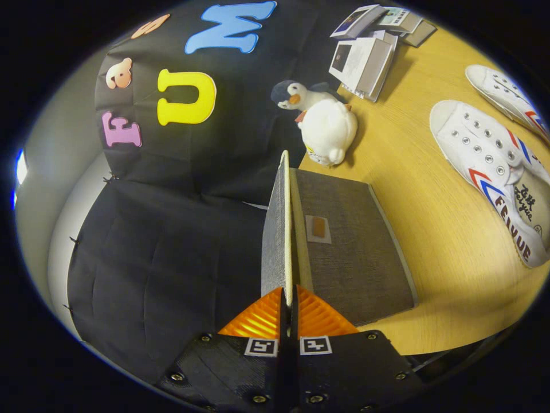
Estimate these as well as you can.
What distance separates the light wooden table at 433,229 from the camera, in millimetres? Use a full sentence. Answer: The light wooden table at 433,229 is at a depth of 186 mm.
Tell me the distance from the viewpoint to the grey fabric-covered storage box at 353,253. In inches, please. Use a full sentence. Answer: Seen from the camera, the grey fabric-covered storage box at 353,253 lies at a depth of 8.0 in.
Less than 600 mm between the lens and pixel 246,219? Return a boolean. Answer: False
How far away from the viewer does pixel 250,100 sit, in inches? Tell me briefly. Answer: The distance between the lens and pixel 250,100 is 25.5 in.
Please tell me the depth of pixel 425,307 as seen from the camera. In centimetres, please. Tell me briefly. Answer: The depth of pixel 425,307 is 15.6 cm.
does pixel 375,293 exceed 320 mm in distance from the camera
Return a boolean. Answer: False
